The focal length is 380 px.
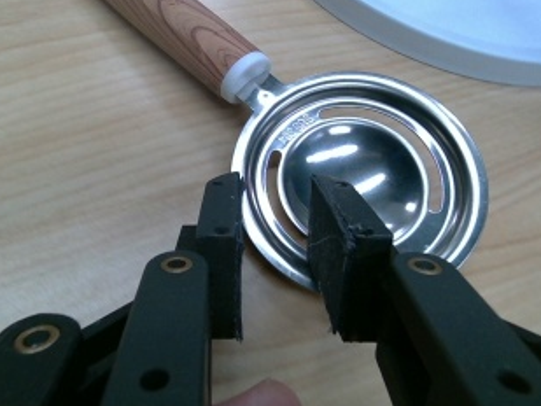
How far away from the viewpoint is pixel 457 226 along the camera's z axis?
4.28 inches

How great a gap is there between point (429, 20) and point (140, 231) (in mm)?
149

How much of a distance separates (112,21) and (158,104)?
0.046 m

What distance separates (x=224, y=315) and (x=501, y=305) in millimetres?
90

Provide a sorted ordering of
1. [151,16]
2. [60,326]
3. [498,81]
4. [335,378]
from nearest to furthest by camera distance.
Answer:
[60,326] < [335,378] < [151,16] < [498,81]

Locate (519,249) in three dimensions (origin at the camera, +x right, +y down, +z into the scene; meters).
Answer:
(0.081, 0.015, 0.131)

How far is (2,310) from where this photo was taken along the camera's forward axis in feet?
0.290

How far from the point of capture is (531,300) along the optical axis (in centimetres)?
12.2

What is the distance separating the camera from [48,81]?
0.408ft

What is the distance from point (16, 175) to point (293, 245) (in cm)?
8.3

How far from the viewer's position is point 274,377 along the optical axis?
0.312 feet

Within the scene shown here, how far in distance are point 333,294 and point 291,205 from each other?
1.24 inches

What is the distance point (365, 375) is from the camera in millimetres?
100

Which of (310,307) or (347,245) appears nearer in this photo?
(347,245)

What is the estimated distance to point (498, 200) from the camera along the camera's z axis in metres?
0.139

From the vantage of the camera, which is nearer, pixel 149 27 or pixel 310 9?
pixel 149 27

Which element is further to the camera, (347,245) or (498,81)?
(498,81)

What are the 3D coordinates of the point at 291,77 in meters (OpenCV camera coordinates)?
(0.008, -0.049, 0.149)

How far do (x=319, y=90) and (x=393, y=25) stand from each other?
7.1 centimetres

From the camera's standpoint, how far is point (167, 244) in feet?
0.347

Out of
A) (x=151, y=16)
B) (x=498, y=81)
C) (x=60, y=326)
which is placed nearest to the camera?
(x=60, y=326)

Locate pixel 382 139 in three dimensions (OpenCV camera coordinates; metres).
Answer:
(0.033, -0.019, 0.116)

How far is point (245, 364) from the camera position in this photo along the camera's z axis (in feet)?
0.312
